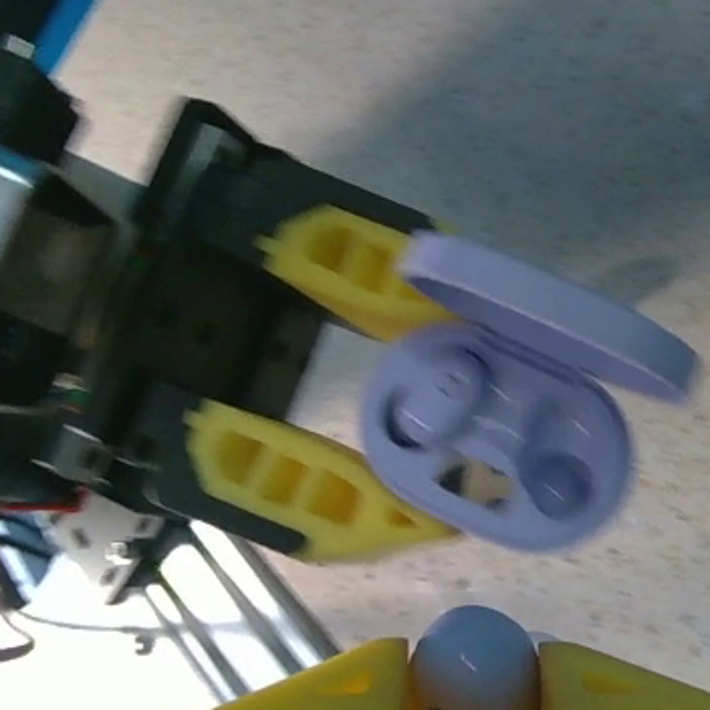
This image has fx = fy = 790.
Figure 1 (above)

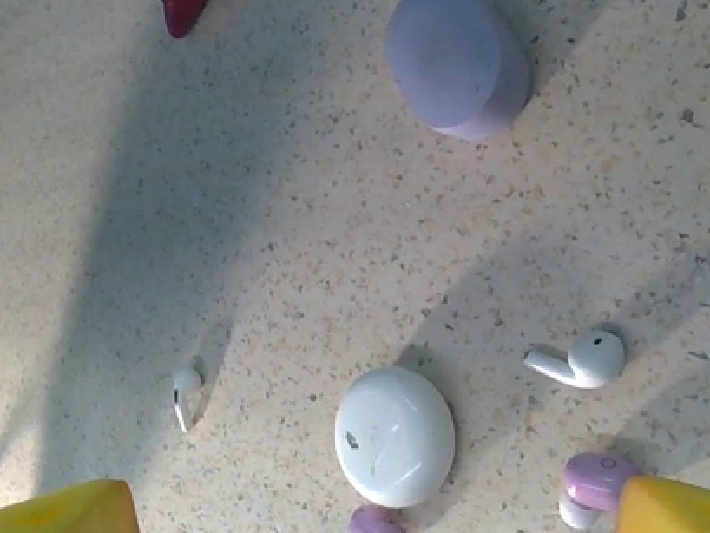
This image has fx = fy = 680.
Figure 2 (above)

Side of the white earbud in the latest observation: right.
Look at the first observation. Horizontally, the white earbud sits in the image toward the right.
